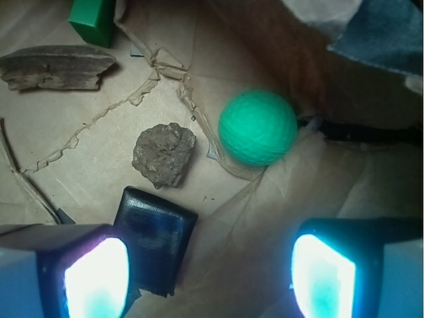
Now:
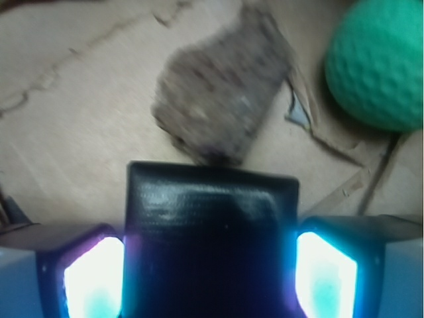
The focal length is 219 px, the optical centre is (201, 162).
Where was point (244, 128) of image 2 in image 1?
[175, 173]
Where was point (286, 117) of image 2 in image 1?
[207, 155]
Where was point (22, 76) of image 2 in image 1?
[56, 140]
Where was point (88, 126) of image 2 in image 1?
[99, 168]
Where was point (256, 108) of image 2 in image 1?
[179, 164]
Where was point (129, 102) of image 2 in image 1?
[120, 153]
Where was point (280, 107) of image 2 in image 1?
[204, 150]
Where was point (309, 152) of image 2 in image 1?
[221, 174]
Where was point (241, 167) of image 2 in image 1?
[183, 184]
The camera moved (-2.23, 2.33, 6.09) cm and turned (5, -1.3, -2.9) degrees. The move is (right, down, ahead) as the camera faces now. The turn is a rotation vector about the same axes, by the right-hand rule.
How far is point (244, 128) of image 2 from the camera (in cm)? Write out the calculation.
Match in image 1: (175, 173)
Lens distortion: small
Corrected for the turn = (175, 173) rotated by (-5, 1.3, 2.9) degrees = (179, 191)
Shift in x = 179 - 244 = -65 px
Pixels from centre = 179 - 201 = -22 px
Depth = (focal length * move right - pixels from centre * move ahead) / shift = (219 * (-2.23) - (-22) * 6.09) / (-65) = (-488.37 - (-133.98)) / (-65) = -354.39 / (-65) = 5.5 cm
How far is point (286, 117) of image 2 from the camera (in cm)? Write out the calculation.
Match in image 1: (207, 155)
Lens distortion: small
Corrected for the turn = (207, 155) rotated by (-5, 1.3, 2.9) degrees = (212, 175)
Shift in x = 212 - 286 = -74 px
Pixels from centre = 212 - 201 = 11 px
Depth = (focal length * move right - pixels from centre * move ahead) / shift = (219 * (-2.23) - 11 * 6.09) / (-74) = (-488.37 - 66.99) / (-74) = -555.36 / (-74) = 7.5 cm
